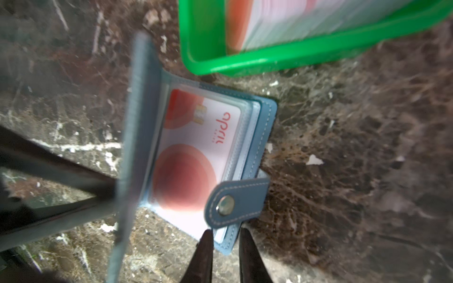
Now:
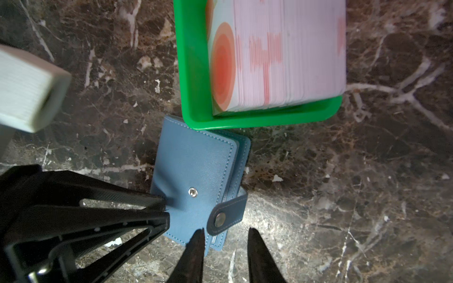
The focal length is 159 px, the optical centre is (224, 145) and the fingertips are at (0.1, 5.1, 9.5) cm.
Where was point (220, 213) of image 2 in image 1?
[226, 197]
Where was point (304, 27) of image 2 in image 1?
out of view
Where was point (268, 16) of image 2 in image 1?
out of view
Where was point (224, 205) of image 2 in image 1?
[232, 185]
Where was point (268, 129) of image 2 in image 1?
[303, 89]
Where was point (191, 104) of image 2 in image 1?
[192, 36]
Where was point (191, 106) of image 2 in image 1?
[192, 39]
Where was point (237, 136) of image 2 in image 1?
[257, 99]
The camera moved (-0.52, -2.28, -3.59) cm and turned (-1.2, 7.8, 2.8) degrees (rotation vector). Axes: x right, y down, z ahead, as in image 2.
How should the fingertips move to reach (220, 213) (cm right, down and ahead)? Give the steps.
Same point in image 1: (226, 197)
Lens distortion: small, but non-square pixels can throw off triangulation
Depth ≈ 10.7 cm
Right of the camera ≈ -0.2 cm
Down from the camera ≈ 4.3 cm
Offset = (right, down, depth) − fingertips = (-0.2, 4.3, 10.7) − (0.1, 5.1, 9.5) = (-0.3, -0.8, 1.2) cm
Is that point where the fingertips would close? maybe
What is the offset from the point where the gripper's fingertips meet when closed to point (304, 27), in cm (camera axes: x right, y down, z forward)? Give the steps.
Same point in image 1: out of view, so can't triangulate
Depth ≈ 8.3 cm
Right of the camera ≈ 4.2 cm
Down from the camera ≈ -5.8 cm
Offset = (right, down, depth) − fingertips = (4.2, -5.8, 8.3) − (0.1, 5.1, 9.5) = (4.1, -10.9, -1.2) cm
Is that point where the fingertips would close? no
